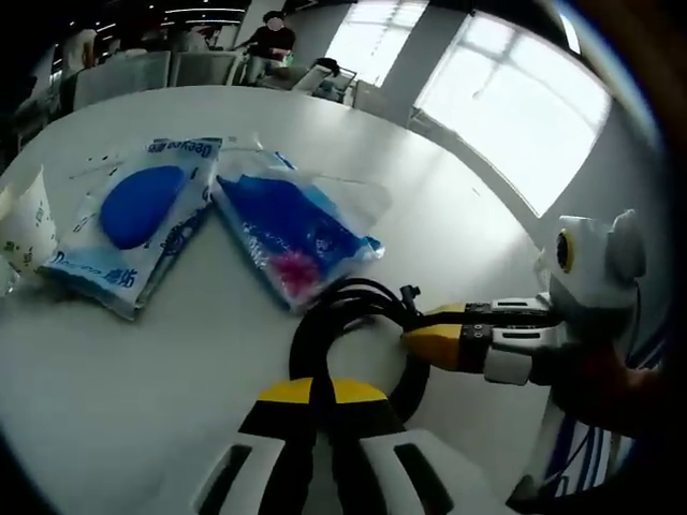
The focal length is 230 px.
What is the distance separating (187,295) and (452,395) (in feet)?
0.707

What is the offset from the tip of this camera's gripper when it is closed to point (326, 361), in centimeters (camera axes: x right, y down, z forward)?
(-0.1, 0.7, 1.2)

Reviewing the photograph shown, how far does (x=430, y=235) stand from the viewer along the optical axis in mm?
270

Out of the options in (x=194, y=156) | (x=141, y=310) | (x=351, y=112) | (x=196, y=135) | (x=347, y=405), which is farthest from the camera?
(x=351, y=112)

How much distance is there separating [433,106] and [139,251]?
273.0 centimetres

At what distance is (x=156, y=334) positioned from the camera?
4.21 inches

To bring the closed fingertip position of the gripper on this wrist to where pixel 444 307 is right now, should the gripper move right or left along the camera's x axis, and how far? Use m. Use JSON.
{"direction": "right", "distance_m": 0.091}

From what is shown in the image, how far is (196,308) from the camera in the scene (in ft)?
0.419

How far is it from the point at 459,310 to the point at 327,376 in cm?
10.8

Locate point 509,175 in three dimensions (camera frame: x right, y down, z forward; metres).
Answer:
(1.576, -0.854, 1.440)

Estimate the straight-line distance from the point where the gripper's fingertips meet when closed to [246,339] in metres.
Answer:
0.052

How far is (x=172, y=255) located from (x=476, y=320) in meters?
0.227

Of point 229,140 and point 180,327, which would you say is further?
point 229,140

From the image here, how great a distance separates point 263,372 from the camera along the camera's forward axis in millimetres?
121

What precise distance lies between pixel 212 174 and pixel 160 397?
7.76 inches

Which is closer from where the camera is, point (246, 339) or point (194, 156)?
point (246, 339)

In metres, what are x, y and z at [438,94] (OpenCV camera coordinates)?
(1.124, -1.872, 1.679)

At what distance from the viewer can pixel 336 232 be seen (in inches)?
6.57

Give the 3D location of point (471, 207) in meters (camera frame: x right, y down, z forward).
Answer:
(0.306, -0.140, 0.420)

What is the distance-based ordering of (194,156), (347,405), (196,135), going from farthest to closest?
(196,135) > (194,156) > (347,405)

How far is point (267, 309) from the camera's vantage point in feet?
0.478

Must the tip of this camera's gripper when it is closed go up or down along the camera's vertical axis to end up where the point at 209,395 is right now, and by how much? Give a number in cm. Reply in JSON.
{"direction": "down", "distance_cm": 2.0}

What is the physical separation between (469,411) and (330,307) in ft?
0.510

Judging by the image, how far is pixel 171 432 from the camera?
0.078 metres

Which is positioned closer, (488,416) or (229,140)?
(488,416)

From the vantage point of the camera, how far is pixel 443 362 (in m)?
0.126

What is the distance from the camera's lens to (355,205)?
0.248 m
